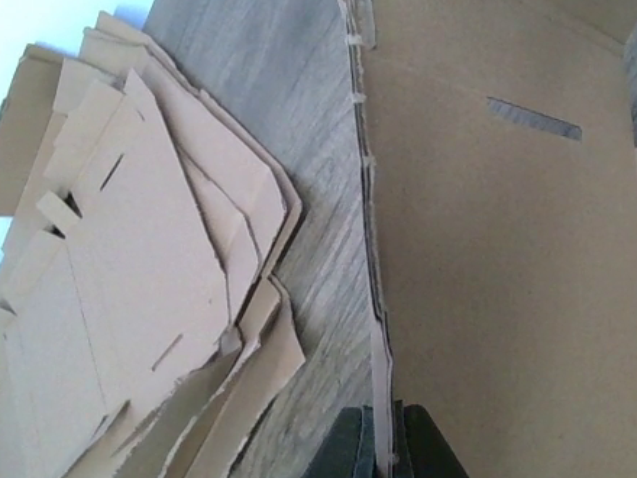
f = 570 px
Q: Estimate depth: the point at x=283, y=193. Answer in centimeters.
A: 37 cm
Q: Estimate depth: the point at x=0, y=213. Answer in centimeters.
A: 63 cm
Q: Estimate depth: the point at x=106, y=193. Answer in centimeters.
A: 55 cm
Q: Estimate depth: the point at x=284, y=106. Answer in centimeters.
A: 40 cm
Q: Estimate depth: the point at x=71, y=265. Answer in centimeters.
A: 57 cm
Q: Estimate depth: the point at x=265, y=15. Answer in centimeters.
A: 43 cm
